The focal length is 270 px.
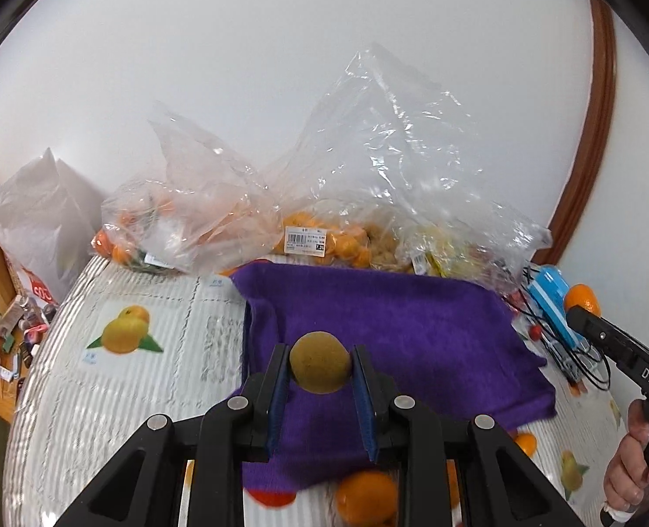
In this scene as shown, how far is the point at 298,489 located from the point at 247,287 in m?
0.18

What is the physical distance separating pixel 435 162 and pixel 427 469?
0.984 feet

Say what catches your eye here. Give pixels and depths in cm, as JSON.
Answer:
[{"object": "desk", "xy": [119, 386], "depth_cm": 16.5}, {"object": "small brownish-green fruit", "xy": [320, 363], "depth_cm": 10.0}, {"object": "purple towel", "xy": [403, 325], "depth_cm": 30.1}]

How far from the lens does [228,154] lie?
0.22m

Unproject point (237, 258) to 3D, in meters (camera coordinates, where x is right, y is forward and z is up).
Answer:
(-0.087, 0.259, 0.006)

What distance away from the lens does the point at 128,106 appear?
29.5 cm

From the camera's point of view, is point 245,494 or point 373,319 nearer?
point 245,494

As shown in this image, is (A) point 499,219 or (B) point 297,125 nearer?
(A) point 499,219

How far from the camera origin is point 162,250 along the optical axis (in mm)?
263

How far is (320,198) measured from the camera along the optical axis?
22.6cm

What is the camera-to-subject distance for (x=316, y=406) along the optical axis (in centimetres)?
20.0

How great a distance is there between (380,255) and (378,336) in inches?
4.86

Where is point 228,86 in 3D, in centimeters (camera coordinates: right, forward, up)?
(-14.1, 32.2, 27.0)

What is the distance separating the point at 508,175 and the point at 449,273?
1.029 feet

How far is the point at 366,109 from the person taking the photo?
204 mm

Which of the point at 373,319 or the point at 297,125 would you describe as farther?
the point at 297,125

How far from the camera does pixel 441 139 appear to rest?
0.903 feet

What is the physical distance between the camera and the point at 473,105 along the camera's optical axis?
0.37 m
